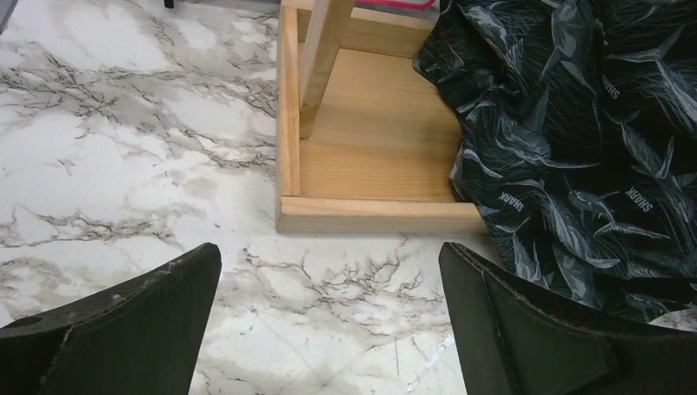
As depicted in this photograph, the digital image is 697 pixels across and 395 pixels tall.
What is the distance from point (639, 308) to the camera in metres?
0.38

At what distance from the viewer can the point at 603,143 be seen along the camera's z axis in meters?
0.35

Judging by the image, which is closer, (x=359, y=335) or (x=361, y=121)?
(x=359, y=335)

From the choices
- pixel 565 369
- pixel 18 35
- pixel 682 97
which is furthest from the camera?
pixel 18 35

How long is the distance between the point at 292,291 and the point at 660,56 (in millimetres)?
345

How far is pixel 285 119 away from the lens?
33.2cm

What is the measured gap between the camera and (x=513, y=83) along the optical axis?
0.38 metres

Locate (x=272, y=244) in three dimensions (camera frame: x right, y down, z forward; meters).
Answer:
(-0.070, 0.043, 0.343)

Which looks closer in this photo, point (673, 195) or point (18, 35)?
point (673, 195)

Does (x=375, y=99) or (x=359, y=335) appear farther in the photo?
(x=375, y=99)

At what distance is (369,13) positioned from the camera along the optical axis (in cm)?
40.9

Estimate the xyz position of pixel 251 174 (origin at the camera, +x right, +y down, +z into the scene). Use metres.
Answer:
(-0.093, -0.022, 0.362)

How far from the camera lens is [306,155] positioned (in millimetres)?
378

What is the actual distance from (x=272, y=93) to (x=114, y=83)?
0.15 m

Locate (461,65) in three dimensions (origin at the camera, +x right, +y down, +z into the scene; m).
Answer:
(0.125, -0.145, 0.413)

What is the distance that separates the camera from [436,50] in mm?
430

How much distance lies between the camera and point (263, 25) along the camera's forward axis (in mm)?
429

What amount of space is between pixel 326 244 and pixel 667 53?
0.31 m

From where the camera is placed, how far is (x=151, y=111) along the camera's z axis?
358mm

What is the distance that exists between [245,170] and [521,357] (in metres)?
0.32

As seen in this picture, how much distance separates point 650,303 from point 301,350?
1.152 ft

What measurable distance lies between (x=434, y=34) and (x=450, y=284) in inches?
14.18

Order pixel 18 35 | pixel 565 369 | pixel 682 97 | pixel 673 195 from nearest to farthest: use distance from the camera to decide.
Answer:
pixel 565 369, pixel 682 97, pixel 673 195, pixel 18 35
